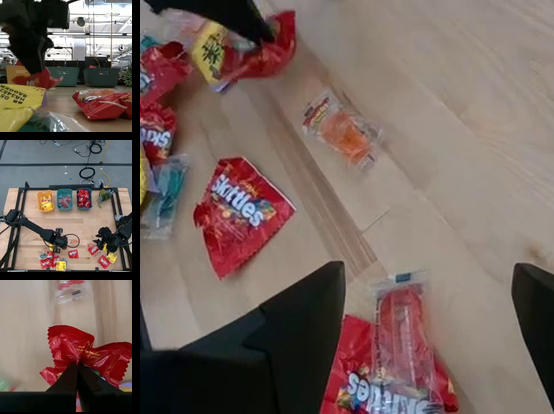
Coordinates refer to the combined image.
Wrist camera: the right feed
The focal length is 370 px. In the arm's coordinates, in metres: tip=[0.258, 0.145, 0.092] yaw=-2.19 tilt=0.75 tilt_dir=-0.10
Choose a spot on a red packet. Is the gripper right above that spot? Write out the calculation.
Red packet: pixel (359, 386)
Going straight down, the gripper lands at: (493, 292)
Error right in the picture ≈ -0.071 m
Error up in the picture ≈ -0.050 m
Picture right, in the arm's axes = (cos(yaw), sin(yaw)) = (cos(-2.19), sin(-2.19)) = (-0.580, -0.814)
Picture up, in the arm's axes = (-sin(yaw), cos(yaw)) = (0.814, -0.580)
Move = error right × picture right + error up × picture up = -0.071 × (-0.580, -0.814) + (-0.050) × (0.814, -0.580) = (0.000, 0.087) m
Target = tip + move = (0.258, 0.145) + (0.000, 0.087) = (0.258, 0.232) m
Distance to move = √(0.000² + 0.087²) = 0.087 m
Lined up (within 0.02 m)? 0.087 ≥ 0.02, so no
